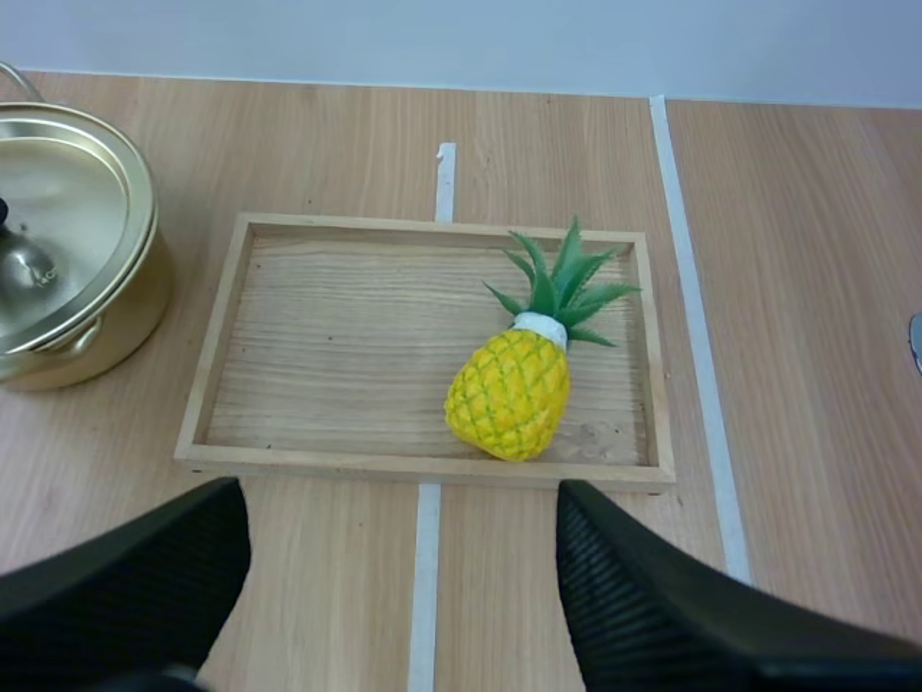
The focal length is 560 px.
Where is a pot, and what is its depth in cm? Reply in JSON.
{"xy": [65, 245], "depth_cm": 28.7}
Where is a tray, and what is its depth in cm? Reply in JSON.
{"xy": [419, 464], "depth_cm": 29.6}
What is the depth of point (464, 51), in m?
0.414
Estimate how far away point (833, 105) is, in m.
0.445
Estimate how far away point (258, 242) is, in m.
0.366
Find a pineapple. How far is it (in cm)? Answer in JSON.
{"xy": [507, 394], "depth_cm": 26.5}
